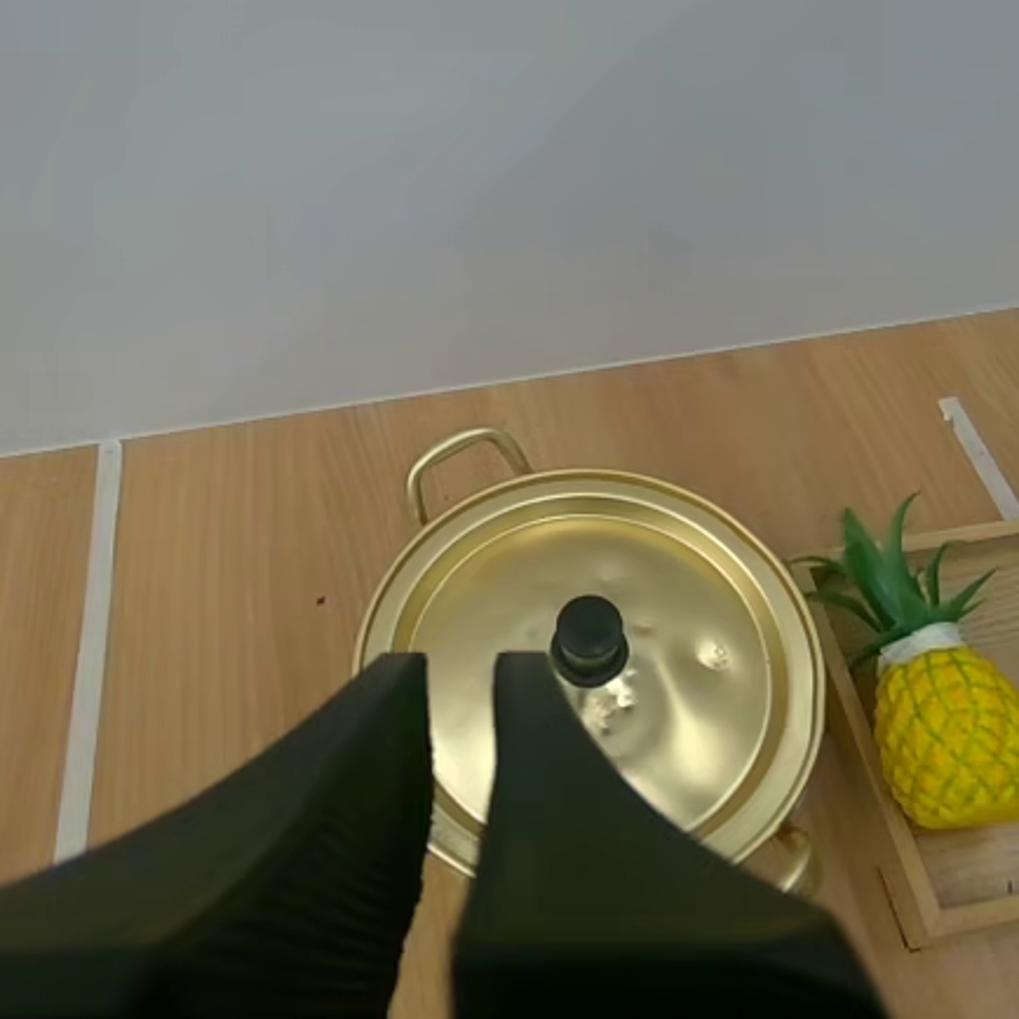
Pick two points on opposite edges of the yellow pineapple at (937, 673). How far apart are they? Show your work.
True size ≈ 11.4 cm
Edges: (887, 540), (995, 823)
Apparent size = √((995 − 887)² + (823 − 540)²) = 303 px
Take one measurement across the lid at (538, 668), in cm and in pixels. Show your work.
True size ≈ 16.7 cm
Edges: (369, 615), (813, 754)
Apparent size = √((813 − 369)² + (754 − 615)²) = 465 px
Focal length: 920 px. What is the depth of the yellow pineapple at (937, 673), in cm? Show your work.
Distance = focal length × true size / apparent size = 920 × 11.4 / 303 = 34.6 cm
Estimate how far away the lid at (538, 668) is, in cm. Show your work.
Distance = focal length × true size / apparent size = 920 × 16.7 / 465 = 33.0 cm
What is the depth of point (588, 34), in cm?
35.1
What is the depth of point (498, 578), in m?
0.357
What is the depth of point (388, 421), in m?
0.493
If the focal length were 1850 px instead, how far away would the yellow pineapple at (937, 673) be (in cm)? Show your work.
Distance = focal length × true size / apparent size = 1850 × 11.4 / 303 = 69.6 cm
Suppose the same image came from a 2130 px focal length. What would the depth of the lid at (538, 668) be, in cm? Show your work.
Distance = focal length × true size / apparent size = 2130 × 16.7 / 465 = 76.5 cm
